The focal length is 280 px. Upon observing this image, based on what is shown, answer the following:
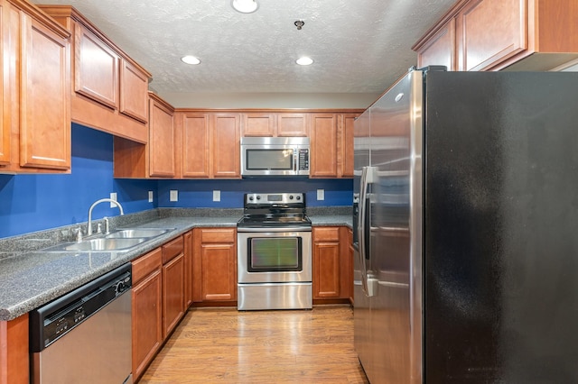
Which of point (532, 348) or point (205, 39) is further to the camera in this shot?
point (205, 39)

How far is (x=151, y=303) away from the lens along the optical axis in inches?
79.1

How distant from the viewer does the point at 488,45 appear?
1394 mm

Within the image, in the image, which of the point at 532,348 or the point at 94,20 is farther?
the point at 94,20

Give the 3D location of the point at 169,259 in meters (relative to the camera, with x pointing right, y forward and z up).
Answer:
(-1.00, 2.35, -0.56)

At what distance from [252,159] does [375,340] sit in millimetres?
2231

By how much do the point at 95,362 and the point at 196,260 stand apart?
5.21ft

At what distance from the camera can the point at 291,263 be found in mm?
3008

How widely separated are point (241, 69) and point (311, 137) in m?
1.07

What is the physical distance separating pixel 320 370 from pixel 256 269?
119cm

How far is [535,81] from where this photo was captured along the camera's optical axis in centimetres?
114

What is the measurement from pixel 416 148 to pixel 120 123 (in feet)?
6.83

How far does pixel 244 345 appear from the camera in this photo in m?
2.35

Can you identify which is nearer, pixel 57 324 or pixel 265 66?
pixel 57 324

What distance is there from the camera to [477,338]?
45.9 inches

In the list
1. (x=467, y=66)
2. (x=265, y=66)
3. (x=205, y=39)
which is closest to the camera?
(x=467, y=66)

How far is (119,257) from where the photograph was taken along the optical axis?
63.0 inches

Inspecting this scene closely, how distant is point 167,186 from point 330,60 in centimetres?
245

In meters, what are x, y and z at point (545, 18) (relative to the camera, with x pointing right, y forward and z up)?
(1.07, 1.18, 0.73)

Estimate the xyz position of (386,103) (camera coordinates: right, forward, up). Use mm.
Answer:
(498, 1446, 456)

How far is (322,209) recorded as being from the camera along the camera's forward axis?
364cm

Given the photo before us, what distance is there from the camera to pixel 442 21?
1.75 m

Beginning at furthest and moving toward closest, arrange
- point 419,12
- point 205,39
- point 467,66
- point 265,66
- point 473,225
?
point 265,66 > point 205,39 > point 419,12 > point 467,66 > point 473,225
